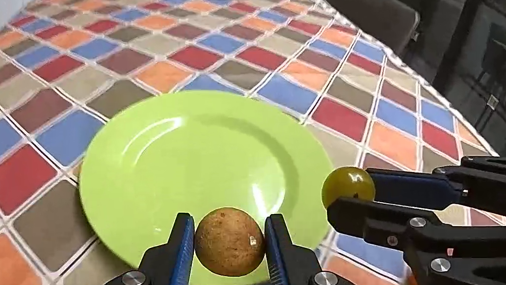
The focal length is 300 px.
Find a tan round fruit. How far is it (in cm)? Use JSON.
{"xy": [228, 238], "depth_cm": 11.1}
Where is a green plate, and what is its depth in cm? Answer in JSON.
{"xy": [195, 151], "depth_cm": 28.6}
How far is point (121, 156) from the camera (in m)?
0.259
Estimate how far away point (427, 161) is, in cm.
32.7
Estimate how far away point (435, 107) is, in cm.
44.1
